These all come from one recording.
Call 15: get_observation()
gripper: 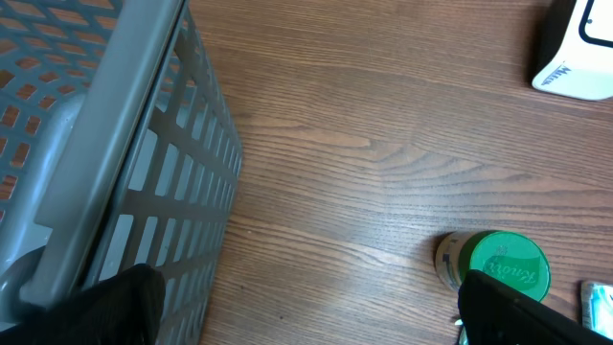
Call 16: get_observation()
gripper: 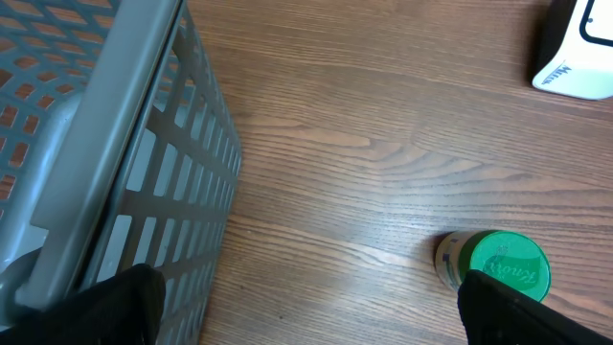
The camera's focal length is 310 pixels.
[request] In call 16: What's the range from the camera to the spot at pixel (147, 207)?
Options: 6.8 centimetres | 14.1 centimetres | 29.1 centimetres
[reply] 14.1 centimetres
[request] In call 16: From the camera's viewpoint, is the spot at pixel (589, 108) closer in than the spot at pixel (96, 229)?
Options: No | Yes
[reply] No
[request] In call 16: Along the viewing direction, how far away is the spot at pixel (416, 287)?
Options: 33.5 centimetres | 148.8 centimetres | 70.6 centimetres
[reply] 33.5 centimetres
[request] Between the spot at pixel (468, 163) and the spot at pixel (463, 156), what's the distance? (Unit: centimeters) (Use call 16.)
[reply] 1.0 centimetres
